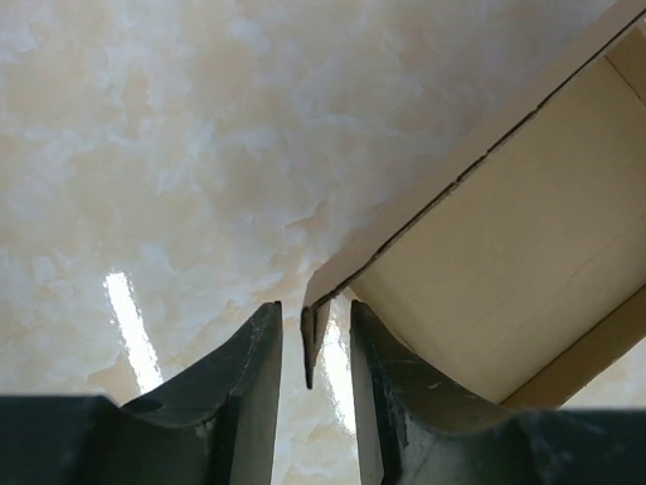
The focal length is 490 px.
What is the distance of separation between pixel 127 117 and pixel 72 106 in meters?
0.03

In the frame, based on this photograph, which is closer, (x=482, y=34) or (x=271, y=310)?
(x=271, y=310)

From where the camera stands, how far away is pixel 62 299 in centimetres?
28.5

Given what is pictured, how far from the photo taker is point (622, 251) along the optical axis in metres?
0.29

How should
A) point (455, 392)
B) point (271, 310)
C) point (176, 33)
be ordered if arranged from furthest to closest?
point (176, 33) → point (271, 310) → point (455, 392)

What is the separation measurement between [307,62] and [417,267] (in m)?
0.13

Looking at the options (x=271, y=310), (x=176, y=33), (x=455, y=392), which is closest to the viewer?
(x=455, y=392)

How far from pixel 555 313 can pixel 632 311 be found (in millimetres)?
42

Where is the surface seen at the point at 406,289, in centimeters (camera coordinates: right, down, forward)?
(4.8, 2.7, 29.0)

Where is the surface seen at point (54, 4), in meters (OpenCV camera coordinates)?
(-0.150, -0.133, 0.270)

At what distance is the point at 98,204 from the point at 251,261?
9.4 cm

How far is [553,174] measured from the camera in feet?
0.94

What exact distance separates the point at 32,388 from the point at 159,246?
0.12 metres

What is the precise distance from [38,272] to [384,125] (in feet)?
0.72

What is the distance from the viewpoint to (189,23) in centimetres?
27.3

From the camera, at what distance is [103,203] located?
0.28 metres

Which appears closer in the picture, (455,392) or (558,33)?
(455,392)

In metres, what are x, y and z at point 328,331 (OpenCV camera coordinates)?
(0.003, 0.053, 0.290)

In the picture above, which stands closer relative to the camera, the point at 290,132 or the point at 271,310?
the point at 271,310

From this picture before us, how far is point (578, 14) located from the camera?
0.28 metres

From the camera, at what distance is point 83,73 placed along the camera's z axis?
274 millimetres

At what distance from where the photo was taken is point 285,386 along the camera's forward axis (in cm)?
29.3

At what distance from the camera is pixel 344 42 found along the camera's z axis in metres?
0.28
